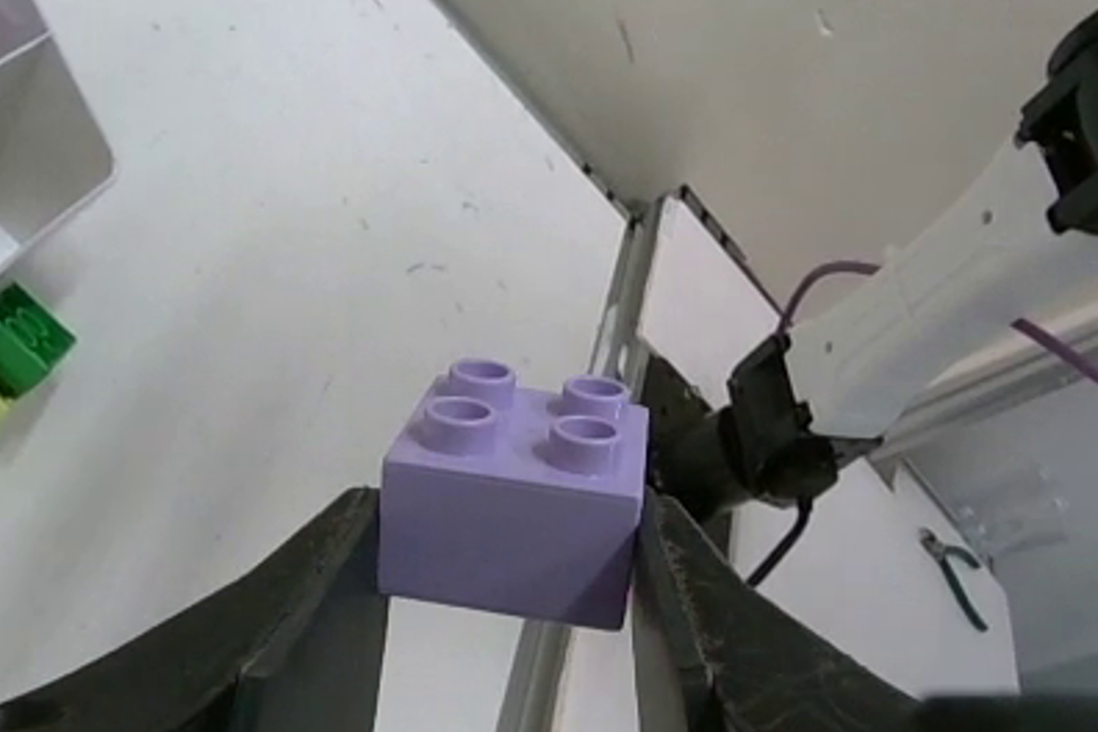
Input: How wide must the gripper open to fit around the pale purple lego seen at (508, 483)?
Output: 1.2 in.
Input: Between the pale purple lego seen at (508, 483) and the green brick seen at (9, 336), which is nearer the lens?
Output: The pale purple lego.
